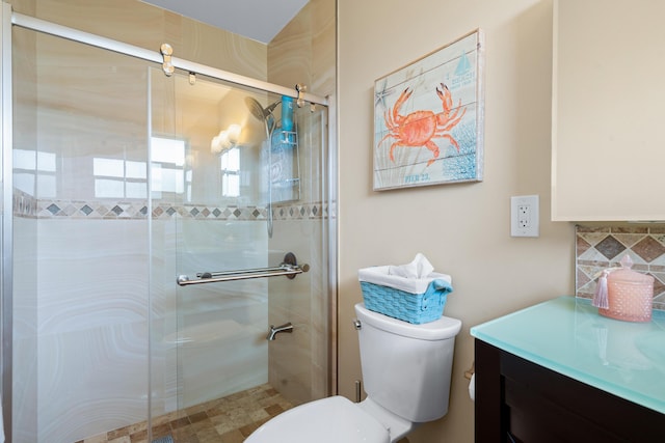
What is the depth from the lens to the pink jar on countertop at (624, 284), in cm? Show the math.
Opposite edges: (625, 255), (625, 321)
Real span parallel to the image plane ≈ 14.3 cm
Apparent span = 321 − 255 = 66 px
Focal length ≈ 300 px
Depth = focal length × real span ÷ apparent span = 300 × 14.3 ÷ 66 = 65.0 cm
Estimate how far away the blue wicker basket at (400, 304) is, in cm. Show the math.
Opposite edges: (361, 292), (451, 291)
Real span parallel to the image plane ≈ 30.7 cm
Apparent span = √((451 − 361)² + (292 − 291)²) = 90 px
Depth = focal length × real span ÷ apparent span = 300 × 30.7 ÷ 90 = 102.3 cm
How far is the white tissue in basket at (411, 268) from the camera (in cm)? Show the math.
Opposite edges: (390, 273), (425, 256)
Real span parallel to the image plane ≈ 13.6 cm
Apparent span = √((425 − 390)² + (273 − 256)²) = 39 px
Depth = focal length × real span ÷ apparent span = 300 × 13.6 ÷ 39 = 104.6 cm
